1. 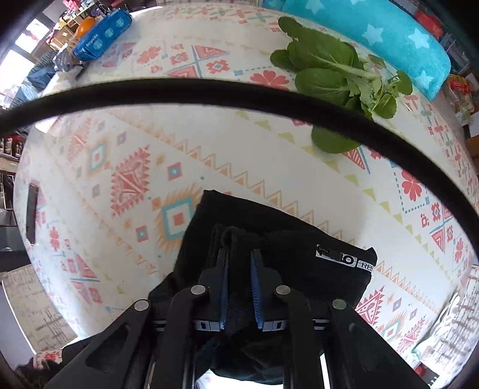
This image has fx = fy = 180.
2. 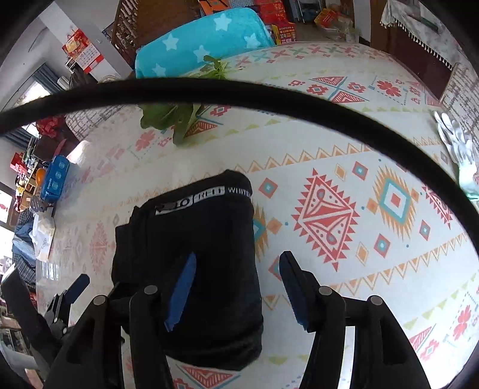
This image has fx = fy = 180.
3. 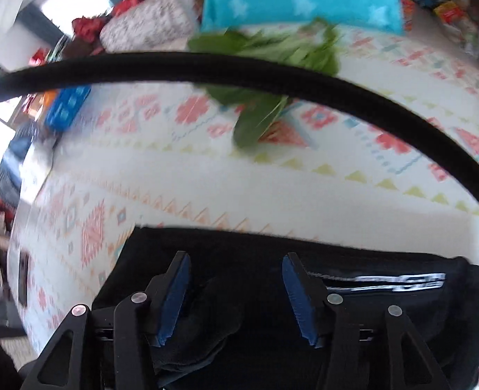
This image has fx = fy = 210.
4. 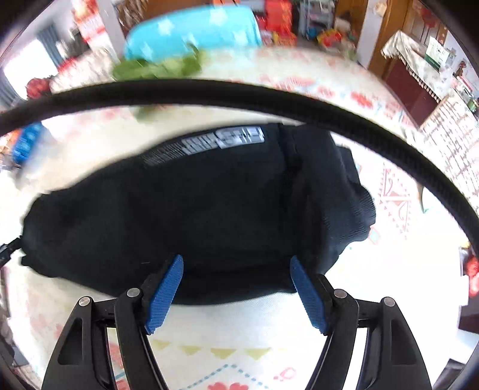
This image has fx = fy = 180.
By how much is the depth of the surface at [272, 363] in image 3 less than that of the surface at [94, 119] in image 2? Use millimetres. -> 403
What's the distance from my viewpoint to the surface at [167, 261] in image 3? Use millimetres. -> 169
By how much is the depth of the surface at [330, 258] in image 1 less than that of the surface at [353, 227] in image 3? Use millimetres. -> 32
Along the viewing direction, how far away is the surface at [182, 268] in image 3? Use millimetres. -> 100
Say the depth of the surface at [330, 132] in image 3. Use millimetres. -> 190
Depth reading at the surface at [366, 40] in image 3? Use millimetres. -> 222
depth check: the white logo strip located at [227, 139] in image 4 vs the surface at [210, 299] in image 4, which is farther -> white logo strip located at [227, 139] in image 4
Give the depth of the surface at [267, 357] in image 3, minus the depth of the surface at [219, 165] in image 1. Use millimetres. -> -72
